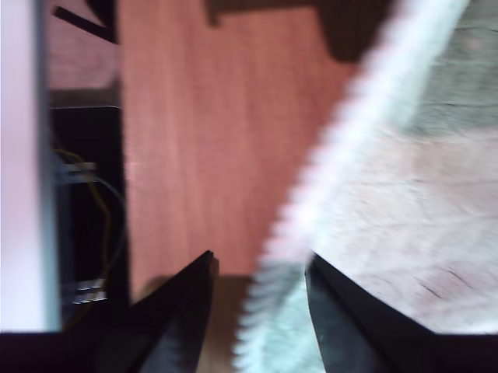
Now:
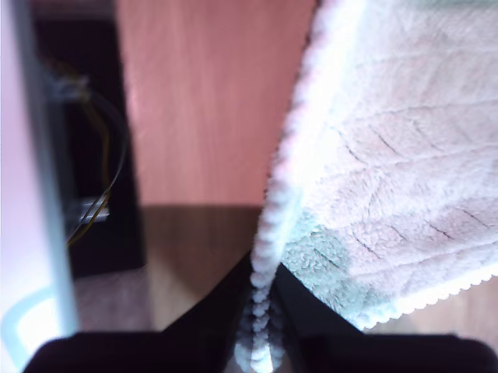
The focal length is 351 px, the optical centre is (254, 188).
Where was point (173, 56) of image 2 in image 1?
[173, 178]
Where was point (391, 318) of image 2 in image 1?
out of view
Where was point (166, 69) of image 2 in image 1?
[167, 189]
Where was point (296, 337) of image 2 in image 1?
on the gripper
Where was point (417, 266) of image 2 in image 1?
hidden
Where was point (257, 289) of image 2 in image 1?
on the gripper
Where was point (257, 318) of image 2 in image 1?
on the gripper
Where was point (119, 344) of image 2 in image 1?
on the gripper
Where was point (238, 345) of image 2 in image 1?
on the gripper
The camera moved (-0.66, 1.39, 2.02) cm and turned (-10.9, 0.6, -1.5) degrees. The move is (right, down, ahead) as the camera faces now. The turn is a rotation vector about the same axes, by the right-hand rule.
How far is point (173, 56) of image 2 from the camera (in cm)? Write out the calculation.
Match in image 1: (173, 178)
Lens distortion: small
Without the rotation = (173, 178) rotated by (10.9, -0.6, 1.5) degrees = (168, 108)
Shift in y = 108 − 56 = 52 px
Pixels from centre = 108 − 188 = -80 px
Depth = (focal length × move down − pixels from centre × move ahead) ÷ shift = (351 × 1.39 − (-80) × 2.02) ÷ 52 = (487.89 − (-161.6)) ÷ 52 = 649.49 ÷ 52 = 12.5 cm
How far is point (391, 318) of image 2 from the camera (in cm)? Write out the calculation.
Match in image 1: out of view, so can't triangulate
Depth by eye ≈ 15.3 cm
